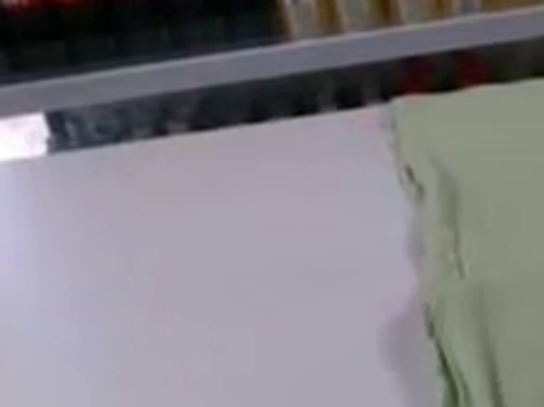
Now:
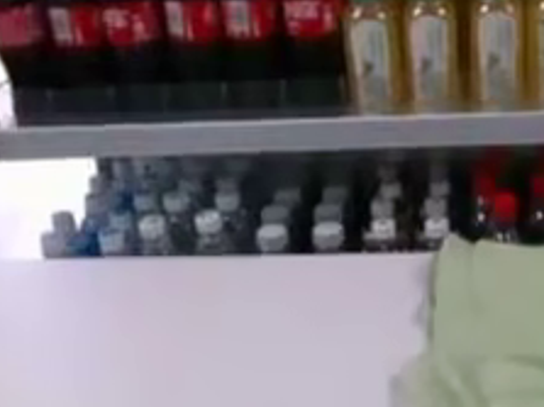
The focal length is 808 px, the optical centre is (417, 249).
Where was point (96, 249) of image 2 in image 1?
hidden
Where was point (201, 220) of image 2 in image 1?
hidden
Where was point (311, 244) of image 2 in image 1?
hidden
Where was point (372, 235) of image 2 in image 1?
hidden
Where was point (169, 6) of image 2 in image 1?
out of view
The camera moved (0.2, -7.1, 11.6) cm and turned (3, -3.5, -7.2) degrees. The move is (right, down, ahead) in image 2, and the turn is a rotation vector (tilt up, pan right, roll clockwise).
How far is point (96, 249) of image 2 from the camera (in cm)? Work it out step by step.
In image 1: hidden, so can't triangulate
Depth by eye ≈ 110.2 cm
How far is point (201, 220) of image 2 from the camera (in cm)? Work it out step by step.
In image 1: hidden, so can't triangulate
Depth by eye ≈ 102.3 cm
